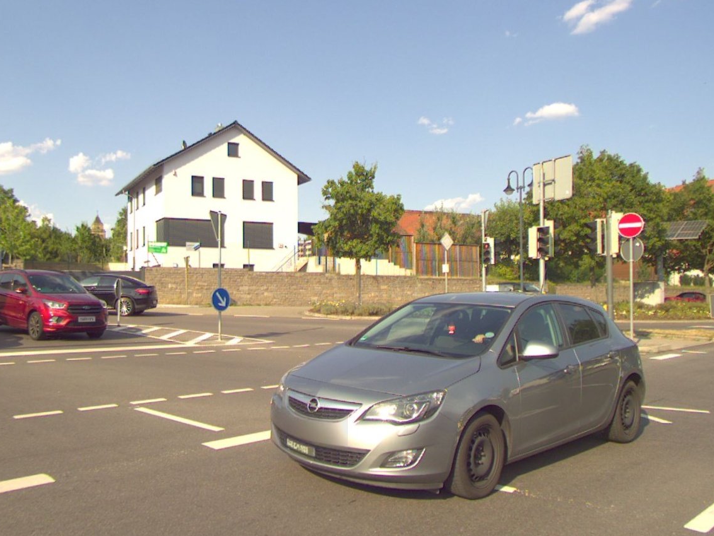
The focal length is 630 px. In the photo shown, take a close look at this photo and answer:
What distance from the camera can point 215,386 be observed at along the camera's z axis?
8.69 m

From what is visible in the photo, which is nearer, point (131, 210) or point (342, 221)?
point (342, 221)

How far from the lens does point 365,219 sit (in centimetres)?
3062

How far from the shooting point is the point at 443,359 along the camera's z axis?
16.2 feet

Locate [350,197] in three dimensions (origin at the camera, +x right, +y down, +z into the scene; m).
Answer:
(-0.33, -2.94, 27.56)

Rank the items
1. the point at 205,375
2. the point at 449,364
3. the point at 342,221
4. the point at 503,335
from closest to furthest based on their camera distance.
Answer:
the point at 449,364 < the point at 503,335 < the point at 205,375 < the point at 342,221

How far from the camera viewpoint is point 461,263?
50.2 metres

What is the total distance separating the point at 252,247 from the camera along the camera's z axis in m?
43.4

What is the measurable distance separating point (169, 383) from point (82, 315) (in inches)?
264

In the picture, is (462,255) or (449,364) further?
(462,255)

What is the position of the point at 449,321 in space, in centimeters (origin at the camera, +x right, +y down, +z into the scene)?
(95, 54, 685)

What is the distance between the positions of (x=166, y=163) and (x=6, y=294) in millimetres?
26478

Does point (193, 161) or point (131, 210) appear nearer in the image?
point (193, 161)

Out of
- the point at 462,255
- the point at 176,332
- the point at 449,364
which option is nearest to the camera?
the point at 449,364

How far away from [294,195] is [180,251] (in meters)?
9.56

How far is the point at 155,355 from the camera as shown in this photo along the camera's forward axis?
11751 millimetres

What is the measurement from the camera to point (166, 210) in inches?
1577

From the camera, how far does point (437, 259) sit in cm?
4886

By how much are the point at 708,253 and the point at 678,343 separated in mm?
26660

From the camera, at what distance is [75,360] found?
1063 centimetres

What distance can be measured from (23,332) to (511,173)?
23.2 m

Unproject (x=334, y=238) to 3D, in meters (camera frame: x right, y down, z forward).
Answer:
(-1.15, -1.32, 29.88)

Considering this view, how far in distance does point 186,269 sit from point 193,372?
2485 centimetres
